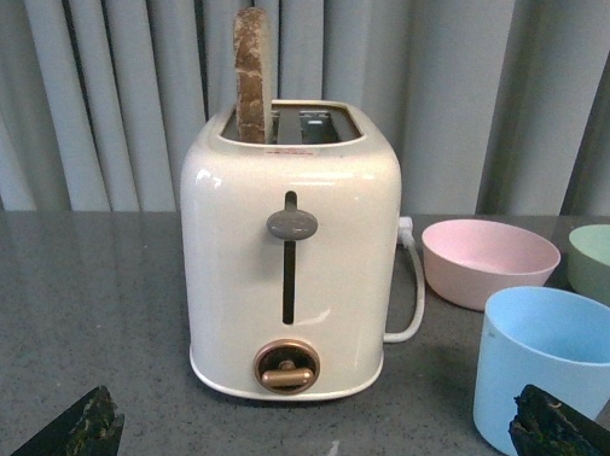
### From the camera's view, which side of the cup should you push, left or right, to slide it away from the cream toaster?
(A) right
(B) left
(B)

### If the picture were gradually cropped from its right side, which of the cup or the cream toaster would survive longer?
(A) the cream toaster
(B) the cup
(A)

### Which image direction, right or left, takes a centred tool away from the pink bowl near [475, 257]?
(A) right
(B) left
(B)

